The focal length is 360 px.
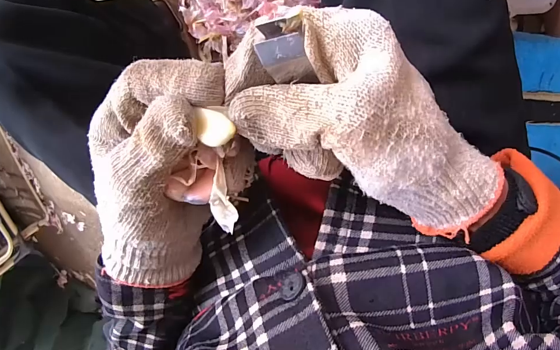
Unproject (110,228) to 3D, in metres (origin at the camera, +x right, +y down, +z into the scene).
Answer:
(-0.091, 0.030, 0.176)

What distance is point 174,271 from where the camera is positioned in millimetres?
211

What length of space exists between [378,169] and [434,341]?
90mm

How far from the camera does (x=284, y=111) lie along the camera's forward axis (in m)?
0.142

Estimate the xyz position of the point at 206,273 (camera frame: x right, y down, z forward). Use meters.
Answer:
(-0.051, 0.067, 0.236)

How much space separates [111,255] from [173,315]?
6.8 centimetres

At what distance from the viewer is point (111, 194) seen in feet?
0.539

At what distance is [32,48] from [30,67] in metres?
0.016

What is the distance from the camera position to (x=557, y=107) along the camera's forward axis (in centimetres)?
40.0

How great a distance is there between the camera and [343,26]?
135mm

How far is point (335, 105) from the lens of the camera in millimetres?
125

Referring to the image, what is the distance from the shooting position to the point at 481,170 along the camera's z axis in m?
0.151

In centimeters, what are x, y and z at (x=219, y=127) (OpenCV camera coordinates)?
(-2.5, -2.0, 14.7)

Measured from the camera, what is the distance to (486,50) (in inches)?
8.28

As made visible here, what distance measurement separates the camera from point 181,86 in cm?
14.3
